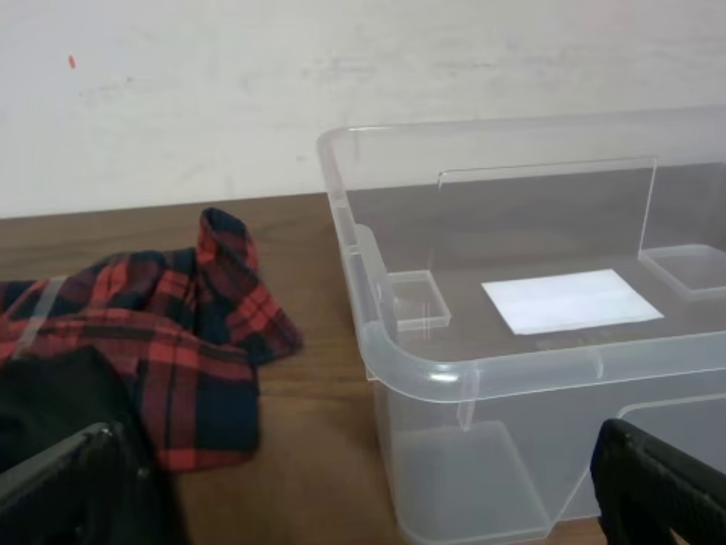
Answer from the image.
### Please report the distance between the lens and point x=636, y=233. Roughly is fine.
46cm from the camera.

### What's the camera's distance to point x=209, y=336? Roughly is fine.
It's roughly 36cm from the lens.

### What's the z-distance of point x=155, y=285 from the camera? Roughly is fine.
It's roughly 34cm from the lens.

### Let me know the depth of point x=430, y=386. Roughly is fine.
I'd estimate 17cm.

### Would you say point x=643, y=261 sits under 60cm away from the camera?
yes

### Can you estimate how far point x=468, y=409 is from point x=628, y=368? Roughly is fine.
approx 6cm

